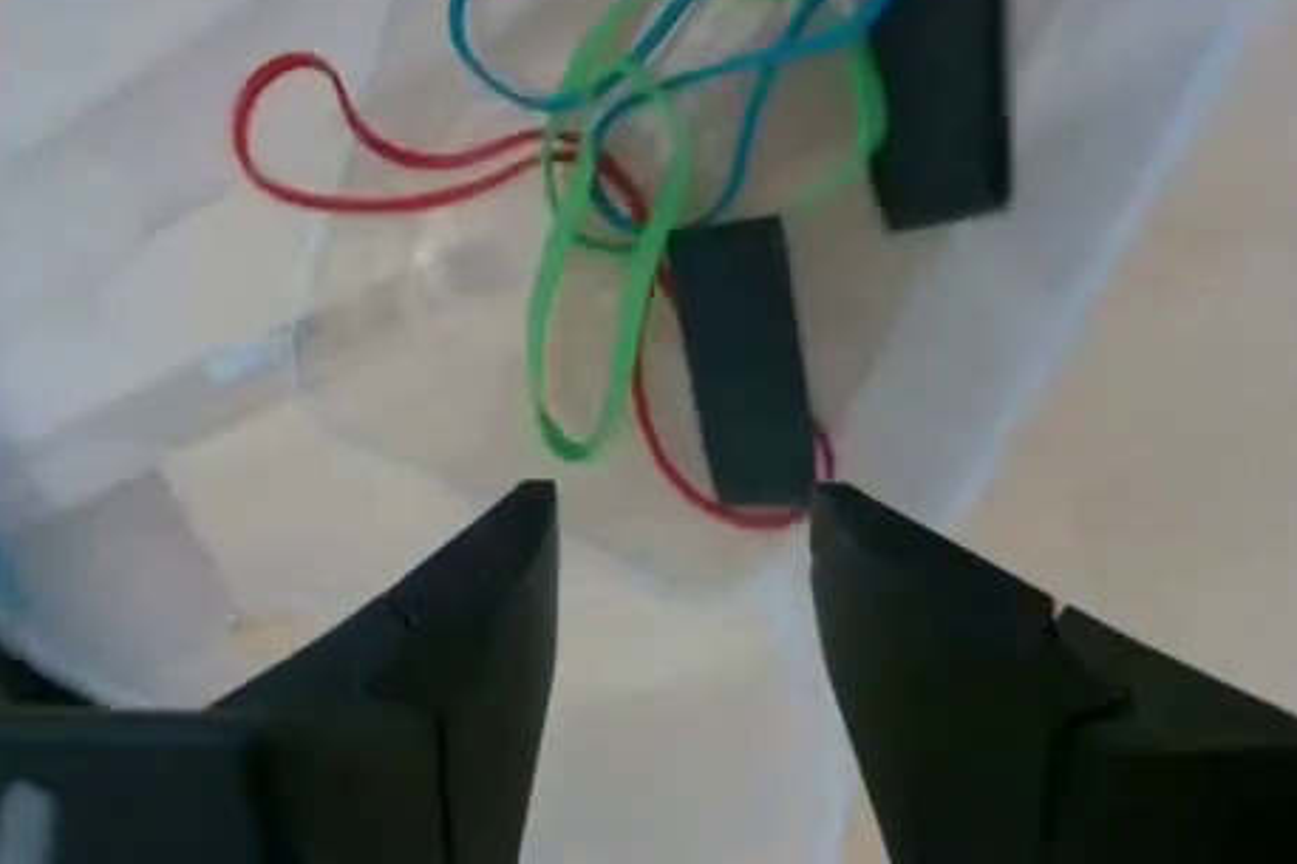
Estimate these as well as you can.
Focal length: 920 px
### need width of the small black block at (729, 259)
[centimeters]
2.0 cm

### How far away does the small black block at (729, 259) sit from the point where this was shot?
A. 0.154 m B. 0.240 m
A

